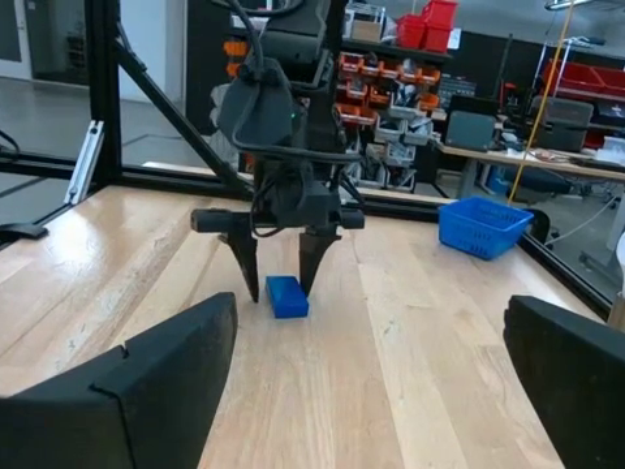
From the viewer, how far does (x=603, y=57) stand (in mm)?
3373

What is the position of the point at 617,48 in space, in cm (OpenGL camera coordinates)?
(253.2, 153.8, -337.4)

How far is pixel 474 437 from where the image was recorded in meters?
0.310

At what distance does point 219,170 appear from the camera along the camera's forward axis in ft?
2.432

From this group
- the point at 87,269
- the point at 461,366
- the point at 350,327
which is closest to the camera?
the point at 461,366

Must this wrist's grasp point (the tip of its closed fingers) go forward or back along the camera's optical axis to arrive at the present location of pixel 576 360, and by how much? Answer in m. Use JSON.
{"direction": "back", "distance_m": 0.032}

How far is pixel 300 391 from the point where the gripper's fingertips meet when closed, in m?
0.252

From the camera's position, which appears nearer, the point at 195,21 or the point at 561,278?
the point at 561,278

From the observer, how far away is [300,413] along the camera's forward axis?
0.315 meters

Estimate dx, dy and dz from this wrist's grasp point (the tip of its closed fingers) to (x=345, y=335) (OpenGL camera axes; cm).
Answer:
(1.9, -8.0, -30.6)

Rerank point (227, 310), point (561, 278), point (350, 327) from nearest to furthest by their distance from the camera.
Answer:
point (227, 310) < point (350, 327) < point (561, 278)

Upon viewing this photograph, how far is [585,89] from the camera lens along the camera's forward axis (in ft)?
9.465

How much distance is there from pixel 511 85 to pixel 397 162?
63.87 inches

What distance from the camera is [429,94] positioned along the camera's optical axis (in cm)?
209.4

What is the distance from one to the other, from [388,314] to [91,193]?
1.755 ft

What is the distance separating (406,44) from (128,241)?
1804 mm

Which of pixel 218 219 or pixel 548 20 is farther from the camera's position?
pixel 548 20

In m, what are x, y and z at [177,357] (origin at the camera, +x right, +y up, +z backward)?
(-0.024, -0.022, -0.074)

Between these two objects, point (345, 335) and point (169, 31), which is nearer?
point (345, 335)

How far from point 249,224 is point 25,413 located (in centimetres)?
38.4

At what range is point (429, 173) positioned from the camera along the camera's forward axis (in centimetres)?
319.6

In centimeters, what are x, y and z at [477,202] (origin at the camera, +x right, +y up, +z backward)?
(29.1, 5.6, -73.1)

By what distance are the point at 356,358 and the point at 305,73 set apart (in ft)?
0.910

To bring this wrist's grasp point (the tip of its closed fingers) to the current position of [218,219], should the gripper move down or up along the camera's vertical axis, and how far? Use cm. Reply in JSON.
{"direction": "up", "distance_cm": 3.3}

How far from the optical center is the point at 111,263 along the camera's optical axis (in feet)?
1.616

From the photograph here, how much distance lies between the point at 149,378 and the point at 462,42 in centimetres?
386.8

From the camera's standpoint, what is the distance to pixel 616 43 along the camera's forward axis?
3.548m
